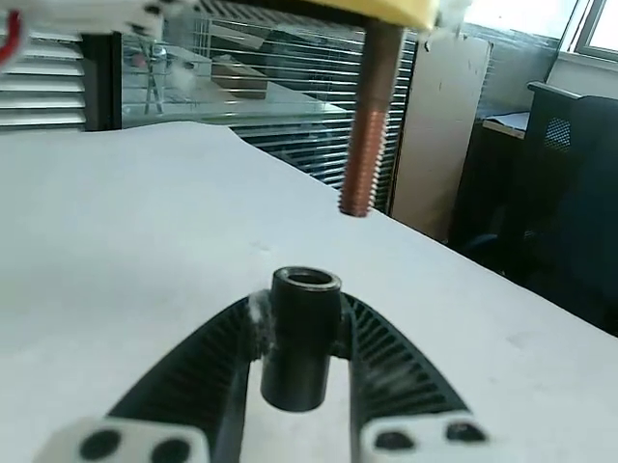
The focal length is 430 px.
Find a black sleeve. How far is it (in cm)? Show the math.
Position in the image: (304, 333)
Edge pixels: (285, 410), (313, 268)
Span in pixels = √((313 - 285)² + (410 - 268)²) = 145 px
Actual span ≈ 4.2 cm
Distance from the camera = focal length × actual span / span in pixels = 430 × 4.2 / 145 = 12.5 cm
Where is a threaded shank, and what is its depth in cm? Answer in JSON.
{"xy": [366, 145], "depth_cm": 11.3}
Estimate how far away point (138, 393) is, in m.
0.09
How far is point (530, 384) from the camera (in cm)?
33.0
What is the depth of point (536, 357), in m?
0.36
